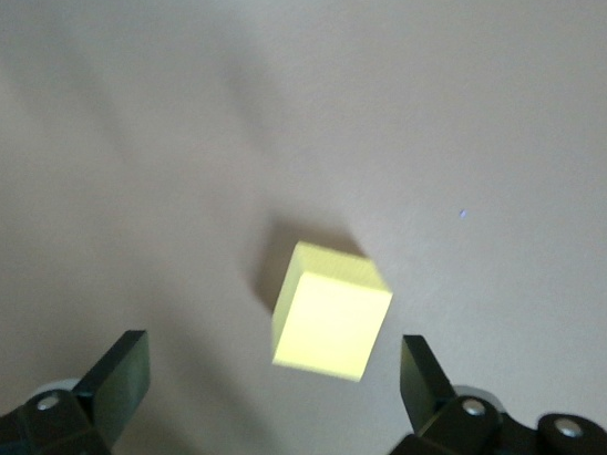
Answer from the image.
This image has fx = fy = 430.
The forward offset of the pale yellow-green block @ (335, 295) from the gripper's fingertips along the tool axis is 10 centimeters.
